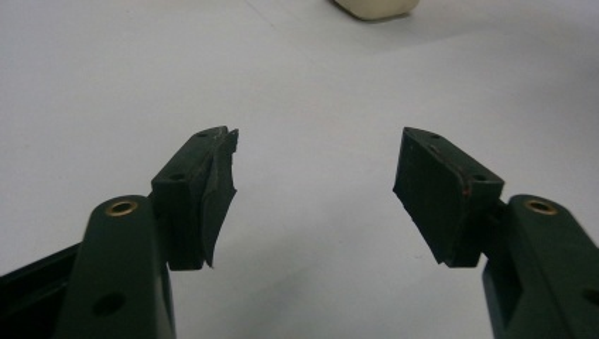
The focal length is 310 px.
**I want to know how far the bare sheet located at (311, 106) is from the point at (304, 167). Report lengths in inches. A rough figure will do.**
2 inches

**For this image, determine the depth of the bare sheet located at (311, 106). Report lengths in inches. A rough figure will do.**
8 inches

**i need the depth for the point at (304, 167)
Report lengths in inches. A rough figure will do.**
7 inches

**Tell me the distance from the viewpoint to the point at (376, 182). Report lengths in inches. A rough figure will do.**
7 inches

